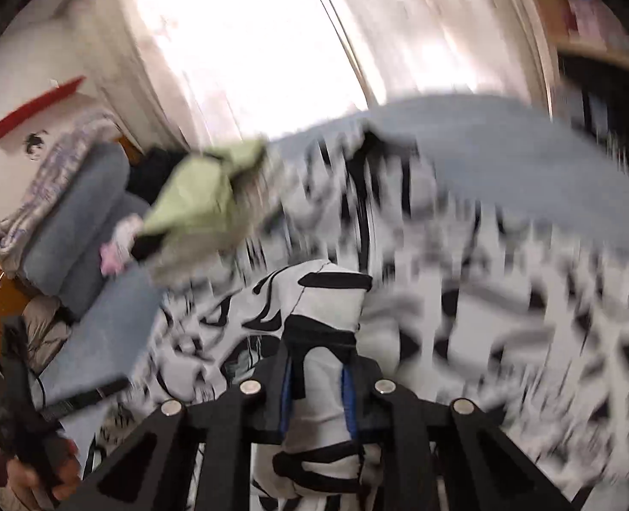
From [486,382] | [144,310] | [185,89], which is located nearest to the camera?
[486,382]

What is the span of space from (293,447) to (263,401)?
1.39 inches

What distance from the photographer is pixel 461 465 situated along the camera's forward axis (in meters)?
0.040

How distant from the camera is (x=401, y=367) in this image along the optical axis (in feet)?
0.626

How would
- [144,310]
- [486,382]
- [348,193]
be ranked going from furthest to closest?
[144,310]
[348,193]
[486,382]

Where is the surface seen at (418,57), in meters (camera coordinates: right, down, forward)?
(0.426, -0.830, 0.784)

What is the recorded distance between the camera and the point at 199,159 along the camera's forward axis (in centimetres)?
54.6

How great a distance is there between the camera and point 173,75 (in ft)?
3.187

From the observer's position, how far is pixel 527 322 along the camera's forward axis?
0.548 feet

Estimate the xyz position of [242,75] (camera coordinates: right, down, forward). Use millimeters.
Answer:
(-340, -862, 990)

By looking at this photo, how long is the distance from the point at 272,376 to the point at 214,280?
0.339 meters

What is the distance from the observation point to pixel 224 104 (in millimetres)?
1100

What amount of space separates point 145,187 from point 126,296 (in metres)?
0.769

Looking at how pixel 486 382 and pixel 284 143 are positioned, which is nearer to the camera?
pixel 486 382

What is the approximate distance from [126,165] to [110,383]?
0.958 metres

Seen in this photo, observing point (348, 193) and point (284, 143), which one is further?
point (284, 143)

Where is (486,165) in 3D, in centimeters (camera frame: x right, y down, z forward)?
(29.3, -15.8, 35.8)

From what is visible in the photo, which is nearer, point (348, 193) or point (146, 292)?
point (348, 193)

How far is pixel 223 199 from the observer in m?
0.361

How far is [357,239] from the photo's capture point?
0.346 metres

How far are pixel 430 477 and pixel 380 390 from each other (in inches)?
1.44

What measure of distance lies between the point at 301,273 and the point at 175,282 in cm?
37.9

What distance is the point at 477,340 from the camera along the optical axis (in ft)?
0.599
